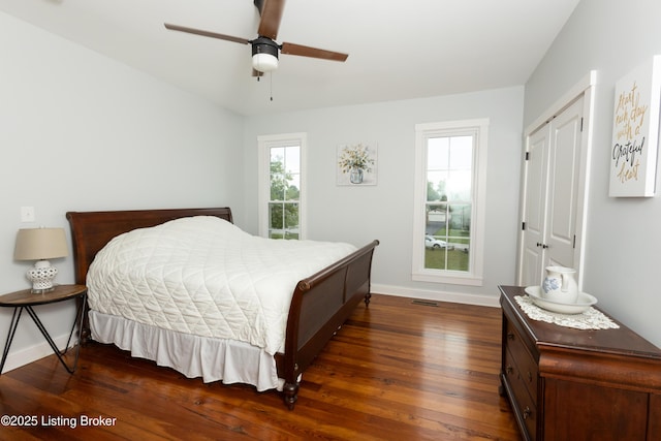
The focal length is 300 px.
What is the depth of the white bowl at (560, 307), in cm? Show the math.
Edge pixels: (524, 292), (597, 301)
True size ≈ 33.6 cm
Apparent size = √((597 − 524)² + (301 − 292)²) = 74 px
Distance from the camera = focal length × true size ÷ apparent size = 300 × 33.6 ÷ 74 = 136.2 cm
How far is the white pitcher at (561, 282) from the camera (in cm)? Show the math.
Edge pixels: (559, 265), (559, 303)
True size ≈ 17.0 cm
Apparent size = 303 − 265 = 38 px
Distance from the camera = focal length × true size ÷ apparent size = 300 × 17.0 ÷ 38 = 134.2 cm
